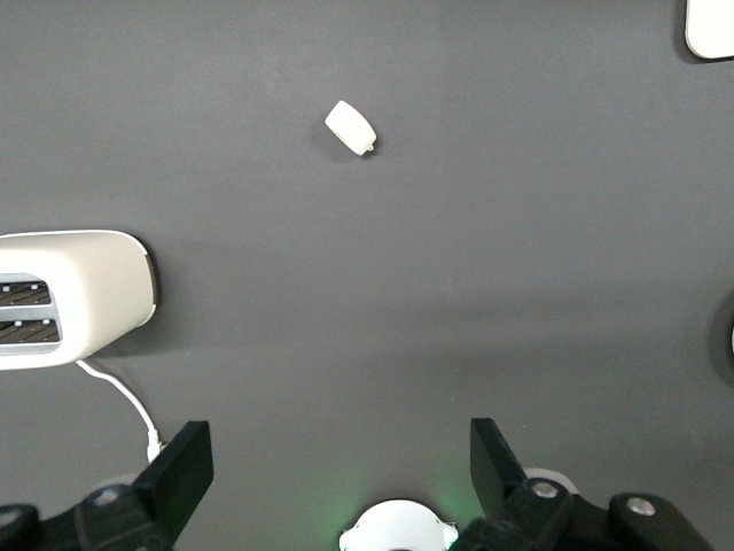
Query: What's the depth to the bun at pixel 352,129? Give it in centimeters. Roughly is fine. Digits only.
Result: 53
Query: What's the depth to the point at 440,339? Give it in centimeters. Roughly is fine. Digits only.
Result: 63
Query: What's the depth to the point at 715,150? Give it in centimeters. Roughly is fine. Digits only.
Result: 57
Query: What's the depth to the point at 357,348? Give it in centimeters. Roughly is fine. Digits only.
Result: 64
